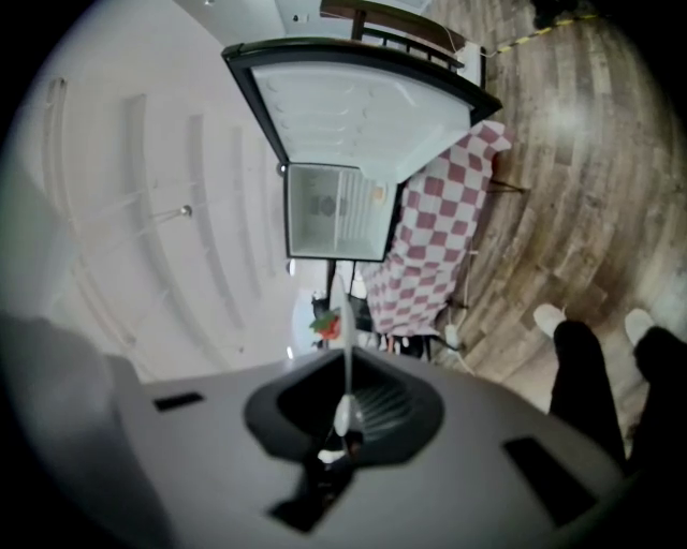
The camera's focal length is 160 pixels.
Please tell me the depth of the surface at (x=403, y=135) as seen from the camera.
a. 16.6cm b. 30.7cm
b

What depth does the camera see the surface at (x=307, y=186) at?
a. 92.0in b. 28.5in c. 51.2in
b

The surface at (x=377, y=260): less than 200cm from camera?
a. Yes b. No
a

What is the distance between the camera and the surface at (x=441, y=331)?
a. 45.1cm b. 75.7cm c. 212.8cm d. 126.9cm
d

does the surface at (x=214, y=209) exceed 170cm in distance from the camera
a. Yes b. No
a

